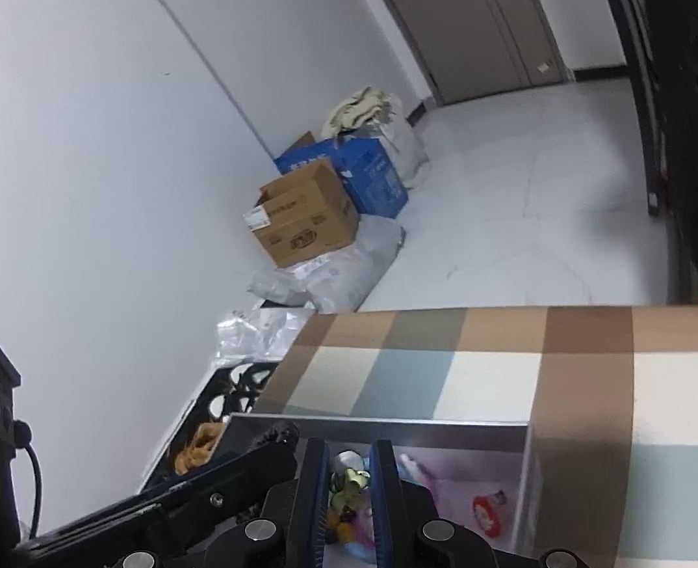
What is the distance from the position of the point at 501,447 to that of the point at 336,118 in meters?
1.391

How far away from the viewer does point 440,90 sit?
7.391 feet

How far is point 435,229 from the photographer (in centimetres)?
123.8

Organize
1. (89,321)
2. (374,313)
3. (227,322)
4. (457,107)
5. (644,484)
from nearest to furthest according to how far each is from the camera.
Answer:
1. (644,484)
2. (374,313)
3. (89,321)
4. (227,322)
5. (457,107)

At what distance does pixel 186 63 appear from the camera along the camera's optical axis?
1064 mm

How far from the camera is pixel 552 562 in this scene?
5.5 centimetres

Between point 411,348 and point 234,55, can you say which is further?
point 234,55

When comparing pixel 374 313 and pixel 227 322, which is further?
pixel 227 322

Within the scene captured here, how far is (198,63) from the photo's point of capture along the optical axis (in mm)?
1101

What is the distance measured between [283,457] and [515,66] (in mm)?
2435

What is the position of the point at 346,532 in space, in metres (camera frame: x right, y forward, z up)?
(-0.002, 0.173, -0.123)

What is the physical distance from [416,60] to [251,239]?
5.497 feet

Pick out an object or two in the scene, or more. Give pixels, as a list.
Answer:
- small greenish-gold ornament [347,488]

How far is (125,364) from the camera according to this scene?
897 millimetres

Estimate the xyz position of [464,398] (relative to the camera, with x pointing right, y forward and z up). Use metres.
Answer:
(0.074, 0.242, -0.072)

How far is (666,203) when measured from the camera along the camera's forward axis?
770mm

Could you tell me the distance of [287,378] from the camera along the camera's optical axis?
0.339 meters

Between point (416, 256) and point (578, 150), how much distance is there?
0.763 m
